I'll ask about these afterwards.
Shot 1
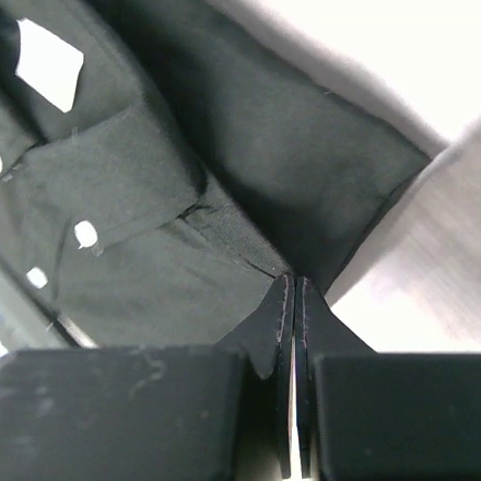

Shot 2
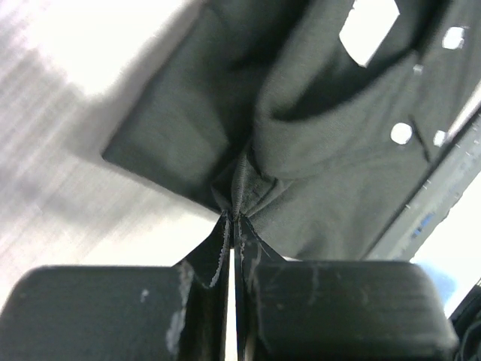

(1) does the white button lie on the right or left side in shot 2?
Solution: Right
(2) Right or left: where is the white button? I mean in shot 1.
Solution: Left
